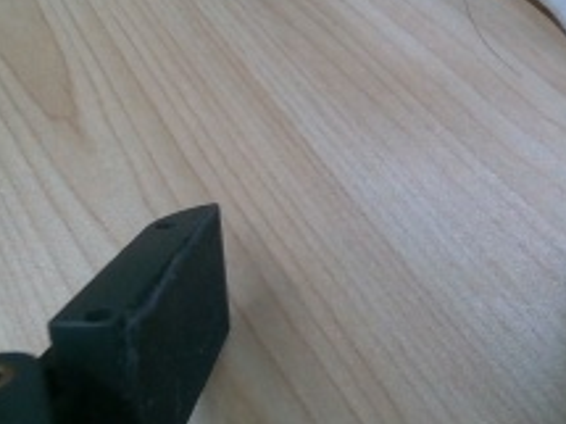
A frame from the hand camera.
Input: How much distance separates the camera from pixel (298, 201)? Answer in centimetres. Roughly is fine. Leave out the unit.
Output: 12
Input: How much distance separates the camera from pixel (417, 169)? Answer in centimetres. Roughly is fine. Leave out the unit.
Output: 12
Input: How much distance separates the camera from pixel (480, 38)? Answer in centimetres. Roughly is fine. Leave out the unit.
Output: 13
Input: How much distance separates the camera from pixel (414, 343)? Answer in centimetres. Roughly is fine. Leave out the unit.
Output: 10
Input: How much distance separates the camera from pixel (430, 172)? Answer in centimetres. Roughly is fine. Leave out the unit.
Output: 12
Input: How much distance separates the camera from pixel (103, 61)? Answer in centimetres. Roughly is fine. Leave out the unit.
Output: 14
